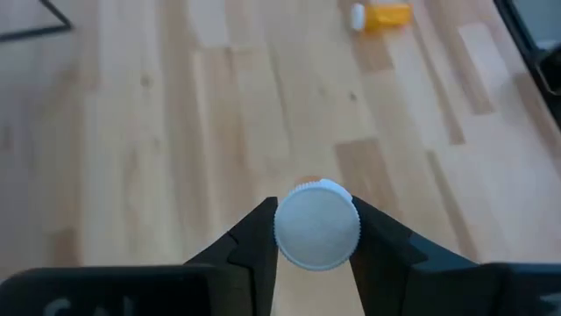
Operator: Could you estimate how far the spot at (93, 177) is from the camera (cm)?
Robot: 29.0 centimetres, roughly.
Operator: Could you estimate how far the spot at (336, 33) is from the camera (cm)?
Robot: 33.2 centimetres, roughly.
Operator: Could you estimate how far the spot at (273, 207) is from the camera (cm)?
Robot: 9.5 centimetres, roughly.
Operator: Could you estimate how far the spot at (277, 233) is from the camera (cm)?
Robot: 8.6 centimetres, roughly.
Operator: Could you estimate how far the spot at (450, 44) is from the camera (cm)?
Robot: 32.4 centimetres, roughly.
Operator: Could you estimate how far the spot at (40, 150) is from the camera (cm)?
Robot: 30.0 centimetres, roughly.
